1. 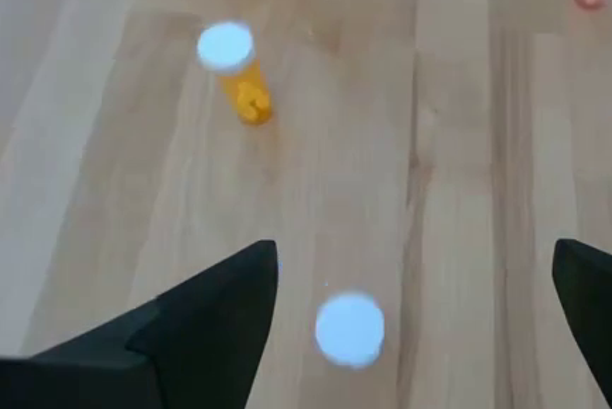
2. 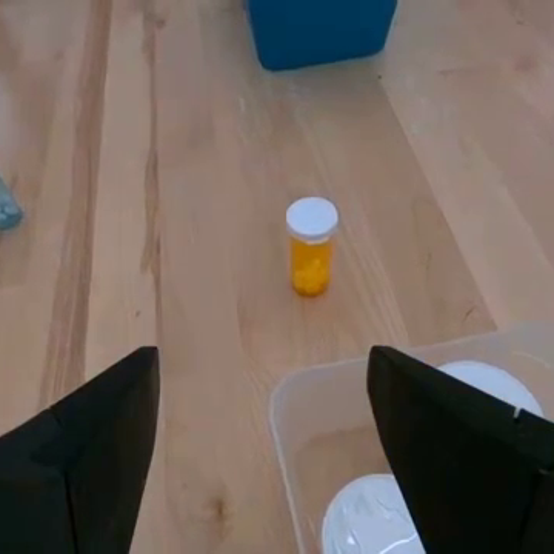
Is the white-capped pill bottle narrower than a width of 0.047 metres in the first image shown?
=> yep
